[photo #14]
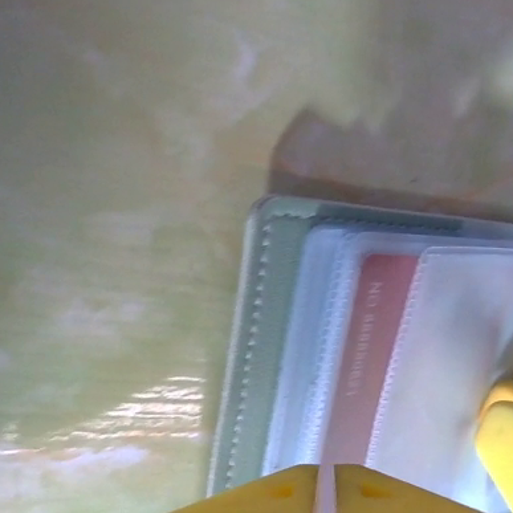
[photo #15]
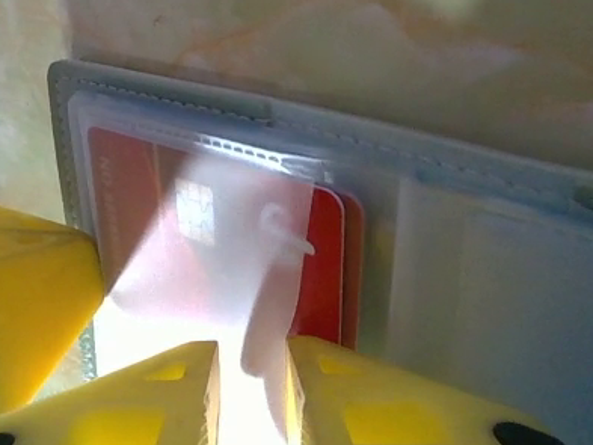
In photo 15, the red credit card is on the left.
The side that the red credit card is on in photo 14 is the right.
